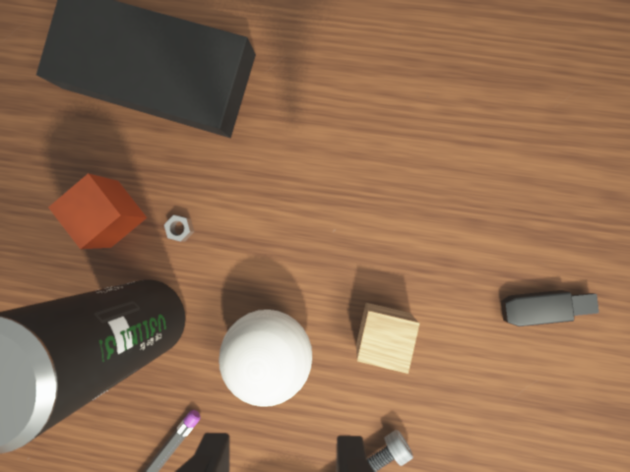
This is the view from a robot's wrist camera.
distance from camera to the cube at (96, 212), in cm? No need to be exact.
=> Looks like 25 cm.
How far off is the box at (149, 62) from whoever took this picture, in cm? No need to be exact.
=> About 26 cm from the camera.
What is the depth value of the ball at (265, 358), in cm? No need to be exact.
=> Depth: 22 cm.
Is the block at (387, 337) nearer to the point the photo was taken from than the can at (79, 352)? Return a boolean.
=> False
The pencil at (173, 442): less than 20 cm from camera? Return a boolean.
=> False
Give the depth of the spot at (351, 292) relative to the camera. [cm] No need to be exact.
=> About 27 cm from the camera.
